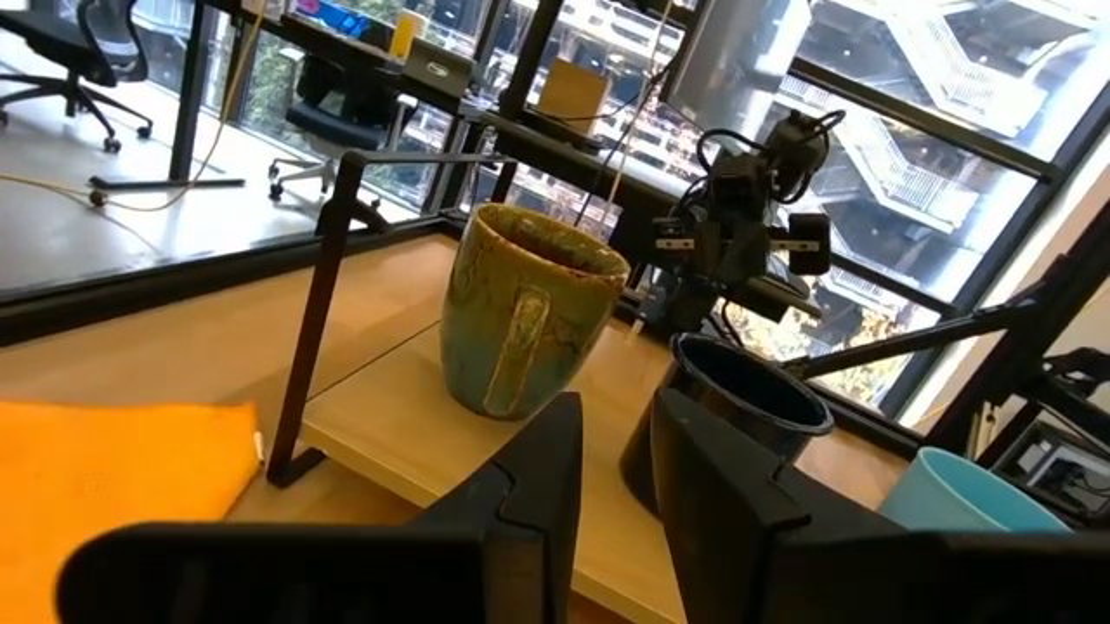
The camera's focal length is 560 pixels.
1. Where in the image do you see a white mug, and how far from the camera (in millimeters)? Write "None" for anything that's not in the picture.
None
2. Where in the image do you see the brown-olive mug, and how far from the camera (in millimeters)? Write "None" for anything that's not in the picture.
(519, 312), 292 millimeters
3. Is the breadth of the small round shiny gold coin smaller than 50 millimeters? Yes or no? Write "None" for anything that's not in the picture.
None
